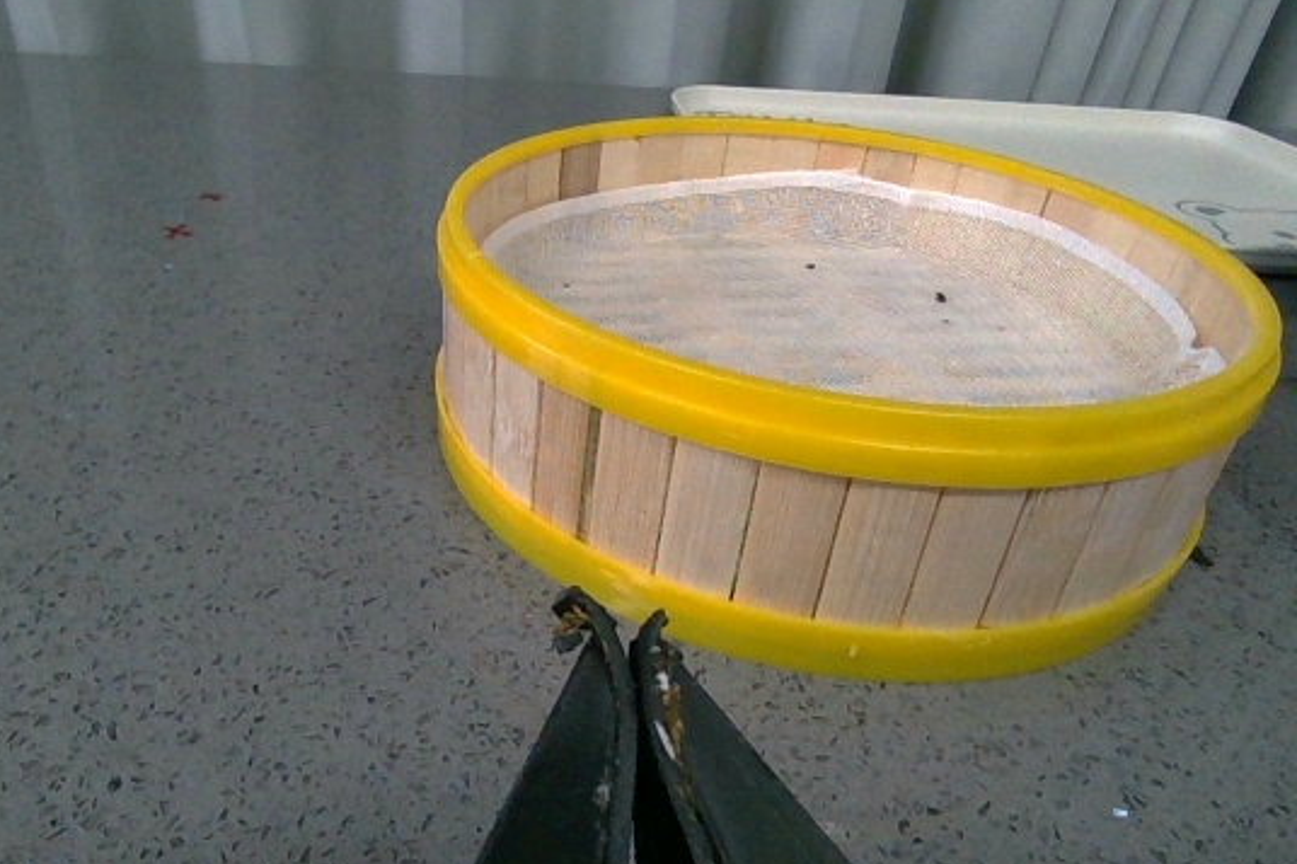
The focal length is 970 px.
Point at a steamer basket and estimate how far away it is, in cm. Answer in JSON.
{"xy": [809, 526], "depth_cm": 19.1}
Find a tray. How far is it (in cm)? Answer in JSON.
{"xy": [1208, 173], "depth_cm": 58.6}
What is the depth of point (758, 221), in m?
0.364
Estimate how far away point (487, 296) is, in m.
0.218
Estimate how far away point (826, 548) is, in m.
0.192
